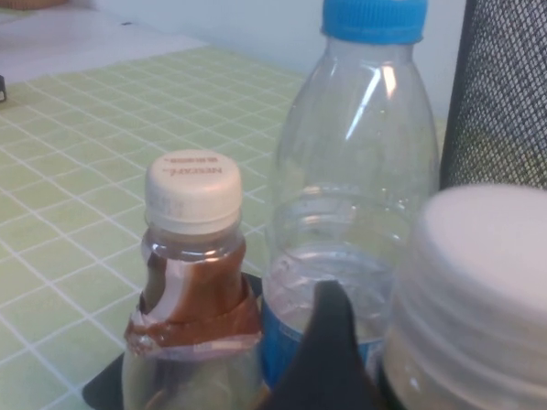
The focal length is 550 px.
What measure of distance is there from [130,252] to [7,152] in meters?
0.195

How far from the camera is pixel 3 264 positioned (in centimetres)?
36.2

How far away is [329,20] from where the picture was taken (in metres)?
0.172

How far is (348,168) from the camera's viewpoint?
19.1cm

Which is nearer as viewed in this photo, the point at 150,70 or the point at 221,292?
the point at 221,292

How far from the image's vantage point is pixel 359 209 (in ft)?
0.643

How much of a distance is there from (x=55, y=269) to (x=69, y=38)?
22.41 inches

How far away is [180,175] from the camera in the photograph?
17.8 cm

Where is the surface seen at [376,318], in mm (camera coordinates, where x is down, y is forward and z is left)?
(43, 208, -39)

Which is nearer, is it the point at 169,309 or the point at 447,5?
the point at 169,309

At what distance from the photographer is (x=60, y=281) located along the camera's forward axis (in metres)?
0.351

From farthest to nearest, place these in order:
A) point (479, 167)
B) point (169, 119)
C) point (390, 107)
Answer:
point (169, 119), point (479, 167), point (390, 107)

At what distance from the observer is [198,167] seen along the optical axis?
183 mm

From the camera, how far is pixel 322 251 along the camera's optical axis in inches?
7.89

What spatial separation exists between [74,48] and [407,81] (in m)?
0.710

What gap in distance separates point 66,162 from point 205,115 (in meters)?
0.171

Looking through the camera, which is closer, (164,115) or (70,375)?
(70,375)

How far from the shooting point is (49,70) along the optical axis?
27.40 inches

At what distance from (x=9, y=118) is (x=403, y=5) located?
505 millimetres

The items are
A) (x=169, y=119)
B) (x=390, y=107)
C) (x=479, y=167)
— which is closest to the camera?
(x=390, y=107)

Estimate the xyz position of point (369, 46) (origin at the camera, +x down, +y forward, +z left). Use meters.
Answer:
(-0.048, 0.169, -0.029)

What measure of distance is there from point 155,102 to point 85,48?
0.224 metres

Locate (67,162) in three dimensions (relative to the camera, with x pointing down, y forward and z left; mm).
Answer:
(-37, 490, 180)
